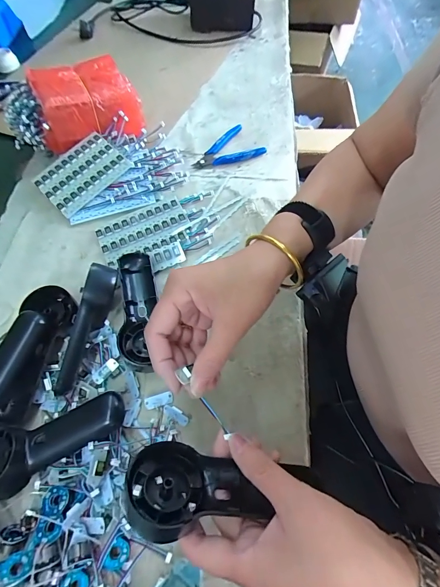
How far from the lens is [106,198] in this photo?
48.6 centimetres

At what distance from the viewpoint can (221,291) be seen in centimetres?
25.2

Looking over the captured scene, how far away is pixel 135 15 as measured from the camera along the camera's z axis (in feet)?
2.57

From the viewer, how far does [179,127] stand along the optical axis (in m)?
0.58

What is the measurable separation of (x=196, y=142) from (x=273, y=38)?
15.40 inches

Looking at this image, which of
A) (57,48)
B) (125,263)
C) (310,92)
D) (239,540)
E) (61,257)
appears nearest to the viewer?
(239,540)

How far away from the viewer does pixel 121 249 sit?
17.70 inches

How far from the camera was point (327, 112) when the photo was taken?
4.796 feet

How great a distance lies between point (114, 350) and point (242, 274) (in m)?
0.20

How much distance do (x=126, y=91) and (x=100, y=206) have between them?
19.4cm

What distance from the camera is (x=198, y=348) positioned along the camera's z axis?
11.89 inches

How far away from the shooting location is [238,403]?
0.35m

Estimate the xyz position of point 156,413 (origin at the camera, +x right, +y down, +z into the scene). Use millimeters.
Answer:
(-68, 127, 346)

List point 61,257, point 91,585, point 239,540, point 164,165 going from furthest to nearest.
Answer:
1. point 164,165
2. point 61,257
3. point 91,585
4. point 239,540

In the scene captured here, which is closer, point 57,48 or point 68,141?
point 68,141

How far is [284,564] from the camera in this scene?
199 mm

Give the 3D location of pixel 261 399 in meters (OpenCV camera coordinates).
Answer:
(0.045, 0.114, 0.351)

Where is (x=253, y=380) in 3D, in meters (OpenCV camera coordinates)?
(0.037, 0.097, 0.361)

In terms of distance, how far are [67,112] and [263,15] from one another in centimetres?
55.9

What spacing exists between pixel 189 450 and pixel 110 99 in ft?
1.67

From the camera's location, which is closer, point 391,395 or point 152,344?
point 152,344

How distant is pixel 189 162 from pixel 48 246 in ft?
0.83
